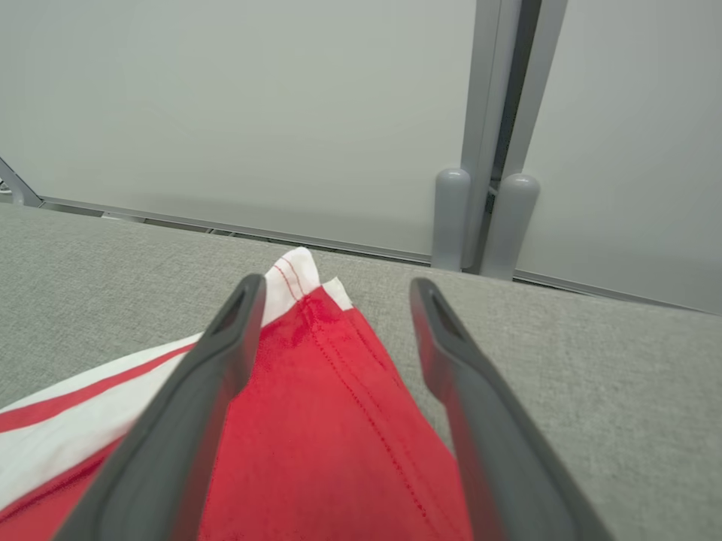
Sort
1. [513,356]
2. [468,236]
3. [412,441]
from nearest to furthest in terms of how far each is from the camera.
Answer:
[412,441] < [513,356] < [468,236]

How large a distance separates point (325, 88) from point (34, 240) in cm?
30.3

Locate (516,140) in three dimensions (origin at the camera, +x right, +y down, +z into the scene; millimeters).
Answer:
(159, -134, 383)

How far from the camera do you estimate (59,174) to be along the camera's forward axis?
721 mm

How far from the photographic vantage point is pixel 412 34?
329 mm

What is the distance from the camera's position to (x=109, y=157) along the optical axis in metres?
0.615

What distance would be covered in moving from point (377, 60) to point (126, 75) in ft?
1.145

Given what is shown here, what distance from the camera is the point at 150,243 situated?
241mm

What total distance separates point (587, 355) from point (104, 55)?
0.606m

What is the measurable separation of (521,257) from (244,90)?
0.413 meters

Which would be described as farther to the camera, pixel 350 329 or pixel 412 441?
pixel 350 329

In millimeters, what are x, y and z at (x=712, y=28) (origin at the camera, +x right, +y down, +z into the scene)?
(258, -177, 264)

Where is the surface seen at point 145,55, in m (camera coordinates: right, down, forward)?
(-0.265, -0.265, 0.429)

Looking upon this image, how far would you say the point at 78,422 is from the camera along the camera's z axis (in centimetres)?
12.4

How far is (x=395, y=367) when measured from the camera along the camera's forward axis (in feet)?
0.527

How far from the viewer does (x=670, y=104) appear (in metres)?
0.312

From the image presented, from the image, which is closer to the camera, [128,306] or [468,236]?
[128,306]

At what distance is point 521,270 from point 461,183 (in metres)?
0.175

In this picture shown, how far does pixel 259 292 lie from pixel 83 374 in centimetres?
13.3

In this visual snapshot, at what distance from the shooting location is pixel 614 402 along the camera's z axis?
0.477 feet

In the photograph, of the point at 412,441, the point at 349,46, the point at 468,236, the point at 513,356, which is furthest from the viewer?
the point at 468,236

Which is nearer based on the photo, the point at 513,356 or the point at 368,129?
the point at 513,356

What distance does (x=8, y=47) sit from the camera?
1.580 feet
